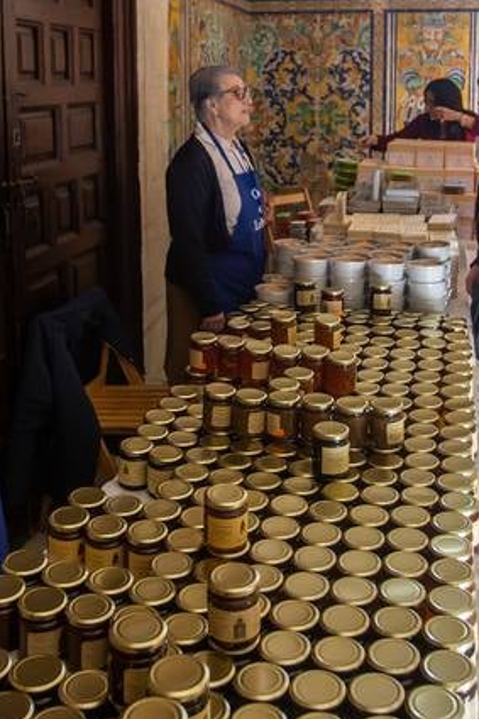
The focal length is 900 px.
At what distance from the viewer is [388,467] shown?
2128 millimetres

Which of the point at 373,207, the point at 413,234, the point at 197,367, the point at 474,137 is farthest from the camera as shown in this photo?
the point at 474,137

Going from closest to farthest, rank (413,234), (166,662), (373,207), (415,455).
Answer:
1. (166,662)
2. (415,455)
3. (413,234)
4. (373,207)

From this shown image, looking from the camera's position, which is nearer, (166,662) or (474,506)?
(166,662)

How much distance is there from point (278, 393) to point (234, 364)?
0.40m

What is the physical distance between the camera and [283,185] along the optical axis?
26.1ft

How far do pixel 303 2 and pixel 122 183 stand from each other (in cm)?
367

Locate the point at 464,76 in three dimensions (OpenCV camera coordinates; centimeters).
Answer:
(189, -237, 729)

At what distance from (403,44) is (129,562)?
6.57 metres

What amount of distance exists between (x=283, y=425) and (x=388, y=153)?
3.79m

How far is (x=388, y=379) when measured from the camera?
2582 millimetres

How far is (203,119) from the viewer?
3.95 metres

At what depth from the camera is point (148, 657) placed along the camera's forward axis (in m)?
1.35

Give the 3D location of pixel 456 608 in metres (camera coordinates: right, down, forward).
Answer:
(0.36, 0.41, 1.58)

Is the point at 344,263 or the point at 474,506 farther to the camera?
the point at 344,263

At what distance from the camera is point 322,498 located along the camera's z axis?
203 cm

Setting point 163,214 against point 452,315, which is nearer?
point 452,315

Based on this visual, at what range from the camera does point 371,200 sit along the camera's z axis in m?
4.97

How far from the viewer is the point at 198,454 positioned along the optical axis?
2218 mm

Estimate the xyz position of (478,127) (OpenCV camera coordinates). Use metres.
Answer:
(1.66, -1.60, 6.06)

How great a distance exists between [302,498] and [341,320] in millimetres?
1245

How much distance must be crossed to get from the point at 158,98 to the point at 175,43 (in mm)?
575

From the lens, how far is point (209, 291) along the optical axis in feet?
12.6
